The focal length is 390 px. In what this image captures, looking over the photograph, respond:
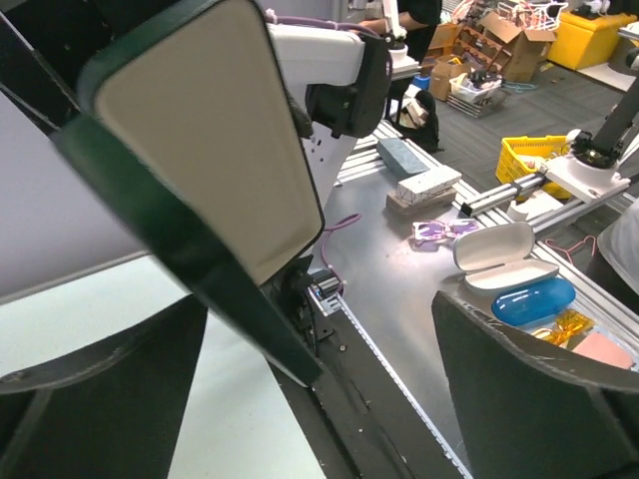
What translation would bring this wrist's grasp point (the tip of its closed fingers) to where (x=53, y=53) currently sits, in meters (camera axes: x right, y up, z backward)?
(-0.131, 0.111, -0.041)

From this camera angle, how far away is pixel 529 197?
0.968 meters

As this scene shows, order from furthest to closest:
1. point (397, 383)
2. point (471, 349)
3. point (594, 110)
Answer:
1. point (594, 110)
2. point (397, 383)
3. point (471, 349)

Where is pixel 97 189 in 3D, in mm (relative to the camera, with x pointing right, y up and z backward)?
(-57, 14, -98)

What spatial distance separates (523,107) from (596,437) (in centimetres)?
376.7

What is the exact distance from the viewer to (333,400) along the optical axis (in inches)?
23.12

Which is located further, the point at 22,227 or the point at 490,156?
the point at 490,156

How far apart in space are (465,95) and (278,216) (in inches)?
129.29

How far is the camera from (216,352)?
25.22 inches

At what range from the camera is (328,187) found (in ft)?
1.817

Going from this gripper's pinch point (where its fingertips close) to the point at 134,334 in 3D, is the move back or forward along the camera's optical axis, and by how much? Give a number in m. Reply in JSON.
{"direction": "back", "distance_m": 0.051}

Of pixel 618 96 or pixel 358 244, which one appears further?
pixel 618 96

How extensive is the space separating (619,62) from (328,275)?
4461mm

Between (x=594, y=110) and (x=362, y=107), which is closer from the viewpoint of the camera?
(x=362, y=107)

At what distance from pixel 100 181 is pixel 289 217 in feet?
0.443

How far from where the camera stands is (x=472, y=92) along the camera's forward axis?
3039 mm

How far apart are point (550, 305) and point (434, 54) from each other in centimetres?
342.0

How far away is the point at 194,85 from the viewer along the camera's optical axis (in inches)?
5.57

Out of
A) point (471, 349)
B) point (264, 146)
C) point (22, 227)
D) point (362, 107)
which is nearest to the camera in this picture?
point (471, 349)

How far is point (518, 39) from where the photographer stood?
3349 millimetres

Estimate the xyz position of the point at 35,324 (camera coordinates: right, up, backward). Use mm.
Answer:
(-496, -142, -666)

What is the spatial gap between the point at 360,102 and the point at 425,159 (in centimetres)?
61.5

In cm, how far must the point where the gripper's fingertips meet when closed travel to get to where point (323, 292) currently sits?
57.7

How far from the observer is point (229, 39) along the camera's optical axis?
0.464 feet

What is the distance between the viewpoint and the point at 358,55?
454 mm

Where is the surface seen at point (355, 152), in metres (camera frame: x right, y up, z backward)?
(0.091, 0.249, -1.074)

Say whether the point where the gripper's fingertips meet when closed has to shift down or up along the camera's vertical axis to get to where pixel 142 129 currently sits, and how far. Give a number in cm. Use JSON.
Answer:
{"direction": "up", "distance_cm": 5.7}
